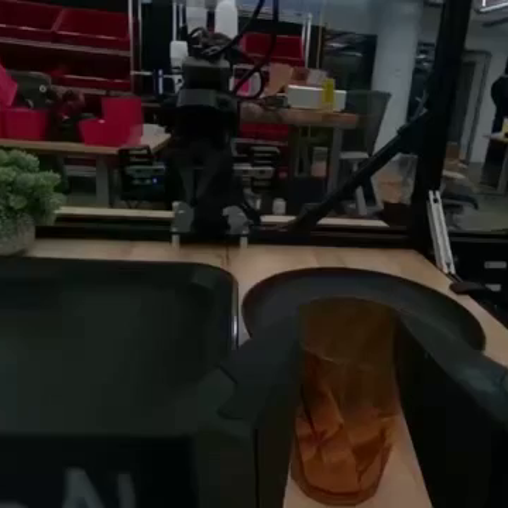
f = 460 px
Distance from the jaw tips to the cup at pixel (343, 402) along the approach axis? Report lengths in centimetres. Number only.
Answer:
12.9
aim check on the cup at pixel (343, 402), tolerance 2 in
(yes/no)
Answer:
No
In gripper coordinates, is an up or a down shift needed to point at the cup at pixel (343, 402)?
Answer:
down
